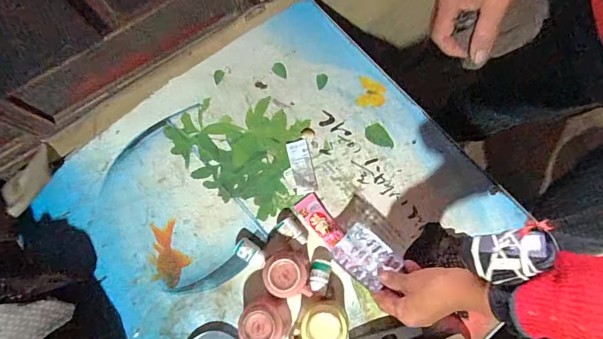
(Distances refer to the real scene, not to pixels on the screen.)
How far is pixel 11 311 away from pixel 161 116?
327mm

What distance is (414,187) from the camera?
0.583m

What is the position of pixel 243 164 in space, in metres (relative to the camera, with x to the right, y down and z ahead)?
(-0.091, -0.007, 0.604)

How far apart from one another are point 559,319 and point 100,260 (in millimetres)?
575

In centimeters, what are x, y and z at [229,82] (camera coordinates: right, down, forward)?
(-11.6, -14.1, 62.8)

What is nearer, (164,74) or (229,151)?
(164,74)

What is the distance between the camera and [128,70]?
50.3 cm

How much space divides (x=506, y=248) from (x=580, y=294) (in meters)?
0.060

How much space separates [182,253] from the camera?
0.579m

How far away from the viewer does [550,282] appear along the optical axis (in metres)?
0.322

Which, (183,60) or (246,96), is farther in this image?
(246,96)

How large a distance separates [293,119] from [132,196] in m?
0.276

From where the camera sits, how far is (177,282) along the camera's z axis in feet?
1.864

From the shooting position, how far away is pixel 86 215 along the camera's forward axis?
592 millimetres

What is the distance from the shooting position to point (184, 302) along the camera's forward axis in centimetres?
55.9

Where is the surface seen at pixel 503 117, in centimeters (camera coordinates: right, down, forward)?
(41.9, -10.9, 80.4)

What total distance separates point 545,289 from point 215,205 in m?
0.431

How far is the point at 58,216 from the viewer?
1.946 ft

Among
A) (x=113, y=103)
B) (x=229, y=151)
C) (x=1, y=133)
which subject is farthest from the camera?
(x=229, y=151)

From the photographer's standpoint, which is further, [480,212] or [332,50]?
[332,50]

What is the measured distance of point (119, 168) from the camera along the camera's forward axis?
1.984 ft

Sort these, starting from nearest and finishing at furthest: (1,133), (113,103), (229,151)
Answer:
(1,133), (113,103), (229,151)

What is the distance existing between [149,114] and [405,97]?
41.1 centimetres
